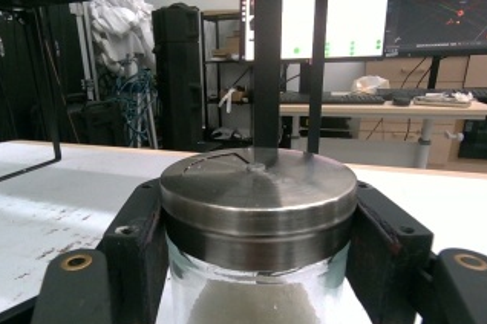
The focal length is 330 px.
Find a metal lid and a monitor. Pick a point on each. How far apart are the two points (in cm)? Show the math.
Metal lid: pixel (259, 202), depth ≈ 7.3 cm
Monitor: pixel (354, 42), depth ≈ 134.7 cm
Gap across the image ≈ 78.8 cm
Depth gap = 134.7 - 7.3 = 127.4 cm
Straight-line distance = √(gap across the image² + depth gap²) = √(78.8² + 127.4²) = 149.8 cm
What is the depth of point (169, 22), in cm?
226.8
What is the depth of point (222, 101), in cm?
298.3
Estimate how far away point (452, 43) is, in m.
1.290
